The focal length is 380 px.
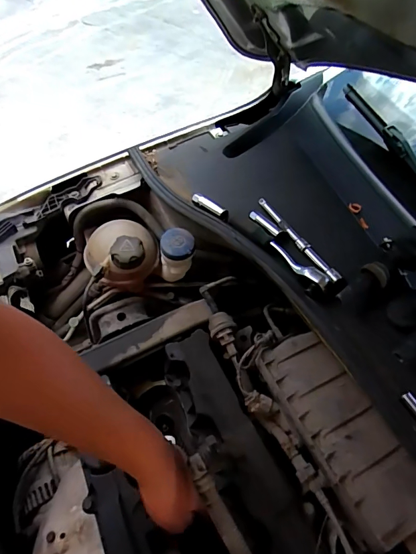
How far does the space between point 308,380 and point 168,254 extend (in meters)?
0.27

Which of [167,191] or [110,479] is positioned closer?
[110,479]

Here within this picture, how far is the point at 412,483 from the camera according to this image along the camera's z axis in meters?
0.44

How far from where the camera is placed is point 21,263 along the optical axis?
2.213 ft

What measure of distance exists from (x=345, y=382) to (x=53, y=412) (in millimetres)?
348

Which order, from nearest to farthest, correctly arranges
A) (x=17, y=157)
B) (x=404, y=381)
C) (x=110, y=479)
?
(x=404, y=381)
(x=110, y=479)
(x=17, y=157)

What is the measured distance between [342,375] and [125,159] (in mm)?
543

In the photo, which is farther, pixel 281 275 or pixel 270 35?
pixel 270 35

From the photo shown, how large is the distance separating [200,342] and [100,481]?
0.678 feet

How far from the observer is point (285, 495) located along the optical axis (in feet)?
1.45

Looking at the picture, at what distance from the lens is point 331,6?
0.36m

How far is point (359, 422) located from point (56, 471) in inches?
19.77

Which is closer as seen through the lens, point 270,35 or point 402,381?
point 402,381

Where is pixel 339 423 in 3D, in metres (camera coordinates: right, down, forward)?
(0.159, 0.173, 0.477)

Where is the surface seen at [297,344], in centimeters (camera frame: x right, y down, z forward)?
(12.3, 9.1, 53.6)

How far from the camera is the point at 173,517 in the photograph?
41.8 centimetres

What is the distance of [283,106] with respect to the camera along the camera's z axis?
71.2cm

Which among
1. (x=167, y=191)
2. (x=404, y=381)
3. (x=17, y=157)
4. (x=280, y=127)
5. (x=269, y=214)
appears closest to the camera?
(x=404, y=381)

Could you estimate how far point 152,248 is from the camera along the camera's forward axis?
701 mm

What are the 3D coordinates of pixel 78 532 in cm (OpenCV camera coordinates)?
(-17.6, 34.4, 55.4)

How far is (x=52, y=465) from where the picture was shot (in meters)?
0.68

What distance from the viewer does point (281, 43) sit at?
0.62 metres

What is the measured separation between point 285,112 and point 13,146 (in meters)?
1.50
